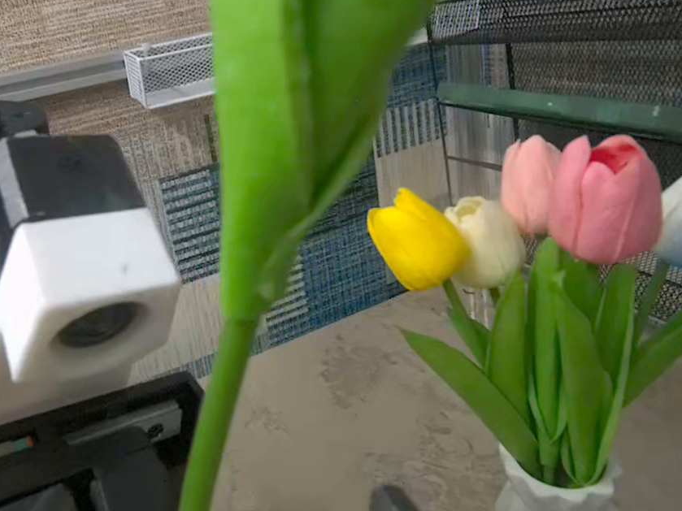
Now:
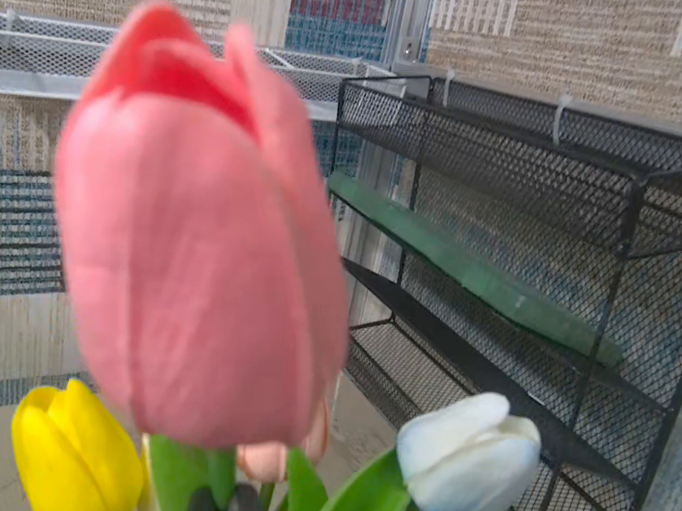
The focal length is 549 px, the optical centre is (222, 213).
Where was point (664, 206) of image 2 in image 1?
out of view
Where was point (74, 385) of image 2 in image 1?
[404, 190]
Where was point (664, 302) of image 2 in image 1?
out of view
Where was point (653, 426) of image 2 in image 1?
out of view
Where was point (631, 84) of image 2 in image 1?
out of view
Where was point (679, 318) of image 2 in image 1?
out of view
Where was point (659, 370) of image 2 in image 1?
out of view
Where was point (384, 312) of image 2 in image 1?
hidden
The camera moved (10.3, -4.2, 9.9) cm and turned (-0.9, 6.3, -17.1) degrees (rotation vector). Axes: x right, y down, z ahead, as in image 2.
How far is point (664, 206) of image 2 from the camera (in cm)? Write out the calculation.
Match in image 1: out of view, so can't triangulate
Estimated depth ≈ 40.5 cm
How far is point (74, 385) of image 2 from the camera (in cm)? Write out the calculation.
Match in image 1: (404, 190)
Lens distortion: small, but non-square pixels can throw off triangulation
Estimated depth ≈ 16.8 cm
